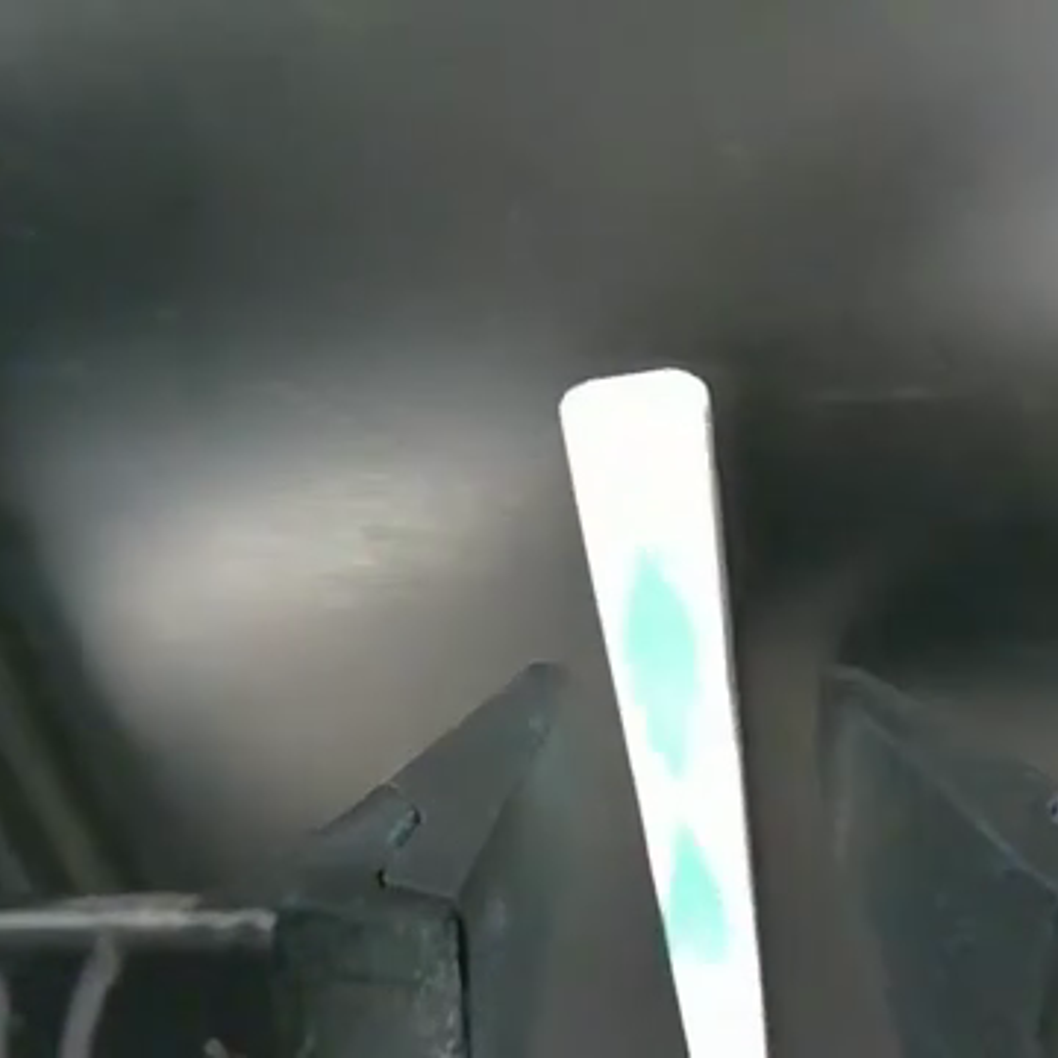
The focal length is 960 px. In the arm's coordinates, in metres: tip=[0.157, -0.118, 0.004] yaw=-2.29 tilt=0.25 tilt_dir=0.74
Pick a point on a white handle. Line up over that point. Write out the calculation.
White handle: at (659, 706)
Going straight down, the gripper lands at: (699, 694)
Offset right in the image ≈ -0.004 m
Offset up in the image ≈ -0.003 m
Image right, in the arm's axes = (cos(yaw), sin(yaw)) = (cos(-2.29), sin(-2.29)) = (-0.659, -0.752)
Image up, in the arm's axes = (-sin(yaw), cos(yaw)) = (0.752, -0.659)
Move = offset right × image right + offset up × image up = -0.004 × (-0.659, -0.752) + (-0.003) × (0.752, -0.659) = (0.000, 0.005) m
New position = tip + move = (0.157, -0.118) + (0.000, 0.005) = (0.157, -0.113) m
Distance to move = √(0.000² + 0.005²) = 0.005 m
Lined up before moving (within 0.02 m)? 0.005 < 0.02, so yes
